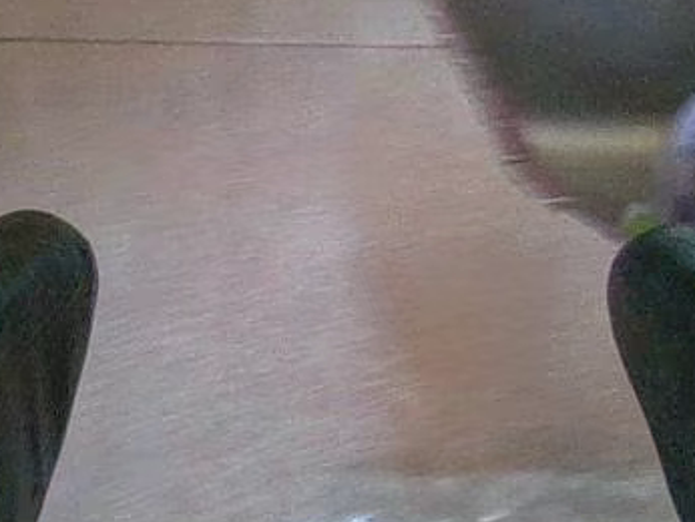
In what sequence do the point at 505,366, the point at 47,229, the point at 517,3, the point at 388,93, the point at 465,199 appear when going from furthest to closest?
the point at 517,3 → the point at 388,93 → the point at 465,199 → the point at 505,366 → the point at 47,229

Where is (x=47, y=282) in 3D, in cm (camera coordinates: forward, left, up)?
(8.6, 3.2, -0.2)

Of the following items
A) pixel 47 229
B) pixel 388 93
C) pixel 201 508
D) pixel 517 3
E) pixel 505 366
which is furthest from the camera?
pixel 517 3

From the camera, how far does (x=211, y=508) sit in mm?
139

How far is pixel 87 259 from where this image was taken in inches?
3.96

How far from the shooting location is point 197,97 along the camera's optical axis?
24.2 cm

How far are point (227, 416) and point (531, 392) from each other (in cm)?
6.0

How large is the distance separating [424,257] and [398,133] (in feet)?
0.18

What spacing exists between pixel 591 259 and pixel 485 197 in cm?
3.2

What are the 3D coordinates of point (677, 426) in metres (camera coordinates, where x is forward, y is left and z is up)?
(0.090, -0.035, -0.018)

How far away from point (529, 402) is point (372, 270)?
0.05 m

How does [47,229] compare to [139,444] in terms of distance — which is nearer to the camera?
[47,229]

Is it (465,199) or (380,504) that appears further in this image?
(465,199)

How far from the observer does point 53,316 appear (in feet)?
0.28

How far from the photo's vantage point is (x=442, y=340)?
0.569 feet

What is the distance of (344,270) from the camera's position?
0.615 ft

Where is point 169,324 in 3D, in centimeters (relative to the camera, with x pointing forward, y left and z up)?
(17.0, 3.7, -1.3)

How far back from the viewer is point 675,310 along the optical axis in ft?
0.30

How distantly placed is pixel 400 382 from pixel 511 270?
1.78 inches

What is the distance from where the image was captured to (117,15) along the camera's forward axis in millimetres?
279

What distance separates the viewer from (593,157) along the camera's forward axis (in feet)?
1.61

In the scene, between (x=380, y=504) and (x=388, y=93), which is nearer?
(x=380, y=504)

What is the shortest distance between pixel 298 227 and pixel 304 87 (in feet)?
0.23
